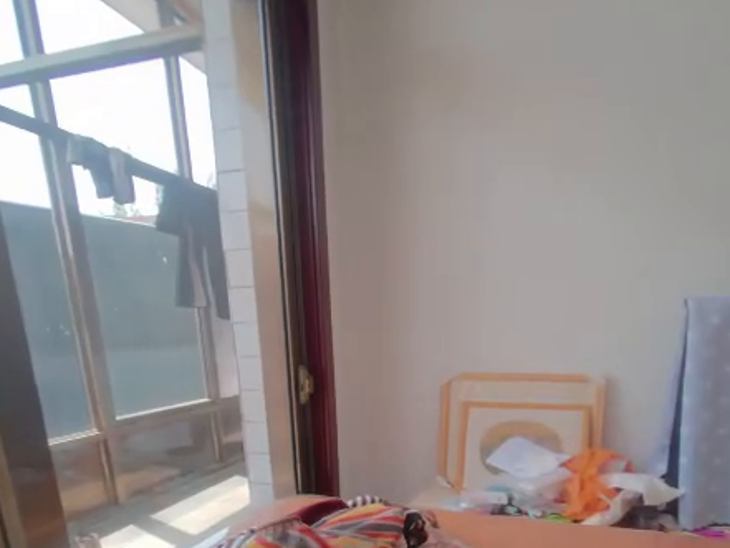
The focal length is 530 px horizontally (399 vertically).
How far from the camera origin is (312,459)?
143.1cm

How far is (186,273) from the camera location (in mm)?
2566

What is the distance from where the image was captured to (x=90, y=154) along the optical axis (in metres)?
2.18

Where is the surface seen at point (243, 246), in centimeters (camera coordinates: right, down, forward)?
(-32.8, -7.8, 158.2)

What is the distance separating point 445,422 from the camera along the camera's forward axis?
61.42 inches

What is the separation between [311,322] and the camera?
1497 millimetres

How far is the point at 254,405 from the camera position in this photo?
1584 mm

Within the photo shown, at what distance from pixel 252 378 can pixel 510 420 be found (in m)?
0.81

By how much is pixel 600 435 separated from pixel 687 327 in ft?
1.63

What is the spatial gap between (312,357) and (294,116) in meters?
0.78

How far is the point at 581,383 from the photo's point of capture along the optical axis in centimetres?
151.0

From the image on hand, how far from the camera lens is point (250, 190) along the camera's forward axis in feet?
5.25

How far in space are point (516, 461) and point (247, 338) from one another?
926mm

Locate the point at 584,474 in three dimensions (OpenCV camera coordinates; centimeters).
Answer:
(57.0, 66.5, 120.0)

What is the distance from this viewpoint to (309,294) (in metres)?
1.51

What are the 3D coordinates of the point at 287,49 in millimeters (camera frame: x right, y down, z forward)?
(-169, -631, 1536)
